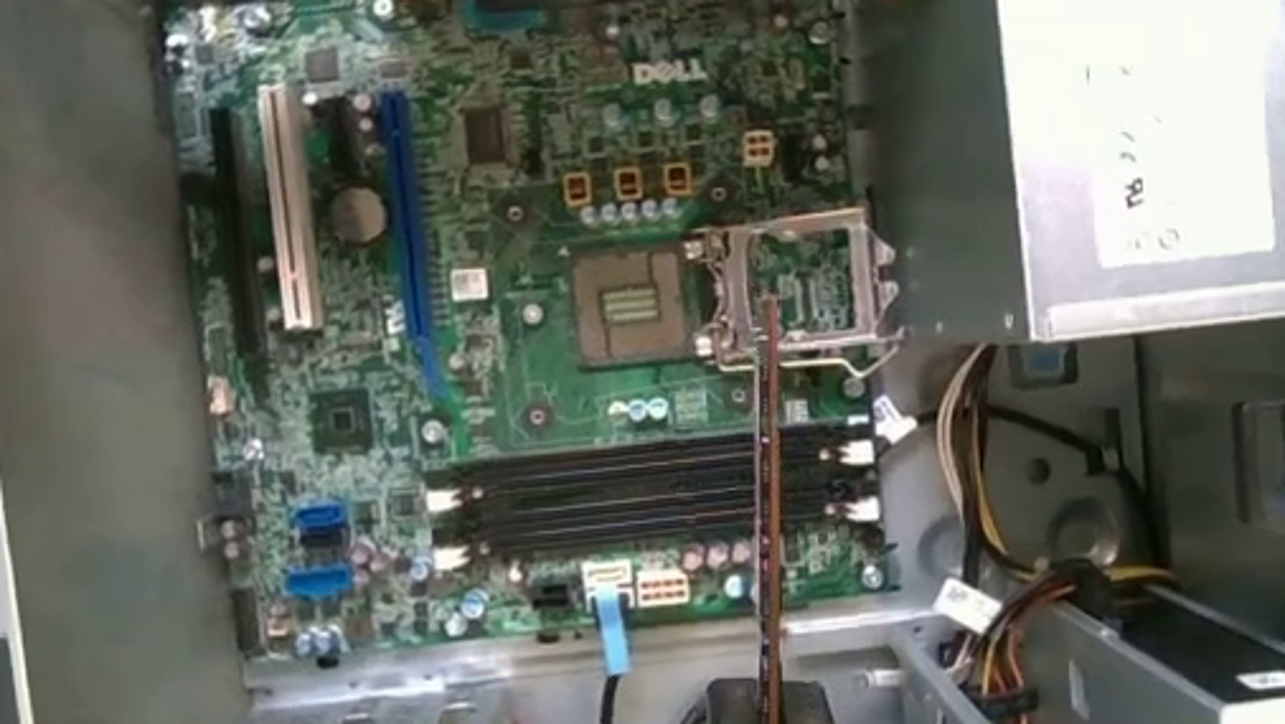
<question>will need to grip the processor chip near x=625, y=290, how wide is it</question>
<answer>1.5 inches</answer>
<question>What is the distance between the camera and the processor chip near x=625, y=290?</question>
<answer>14.5 inches</answer>
